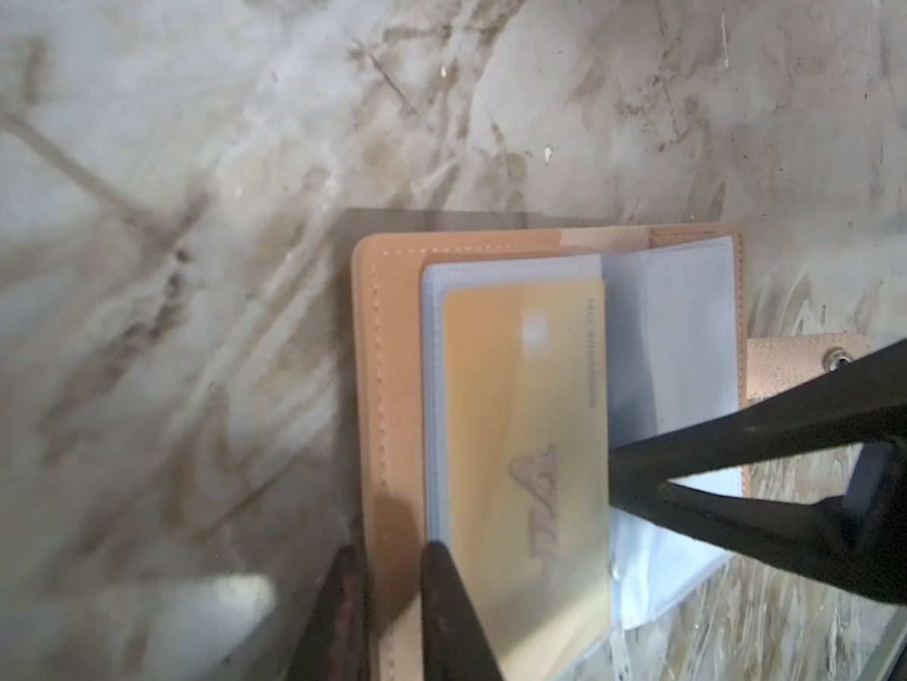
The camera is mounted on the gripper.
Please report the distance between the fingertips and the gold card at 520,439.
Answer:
Around 36 mm.
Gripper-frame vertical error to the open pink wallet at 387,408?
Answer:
26 mm up.
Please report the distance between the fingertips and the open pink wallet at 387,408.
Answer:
Around 29 mm.
